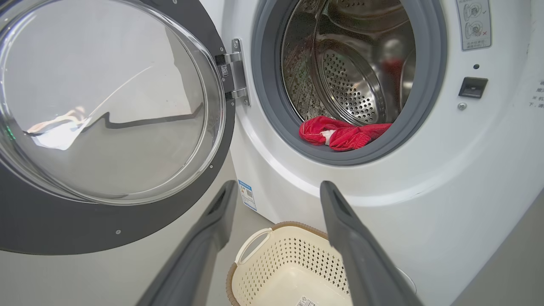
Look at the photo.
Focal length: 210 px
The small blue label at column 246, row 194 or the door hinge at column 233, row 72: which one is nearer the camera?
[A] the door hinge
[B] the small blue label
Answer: A
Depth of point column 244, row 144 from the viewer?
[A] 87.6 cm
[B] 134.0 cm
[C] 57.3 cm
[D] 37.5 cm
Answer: C
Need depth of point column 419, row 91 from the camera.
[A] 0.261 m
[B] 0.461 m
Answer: A
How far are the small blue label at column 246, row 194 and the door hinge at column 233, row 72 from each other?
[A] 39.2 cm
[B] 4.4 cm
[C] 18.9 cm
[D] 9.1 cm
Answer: A
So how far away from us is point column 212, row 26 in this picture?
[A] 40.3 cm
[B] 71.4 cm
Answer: A
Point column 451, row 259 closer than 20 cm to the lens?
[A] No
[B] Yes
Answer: A
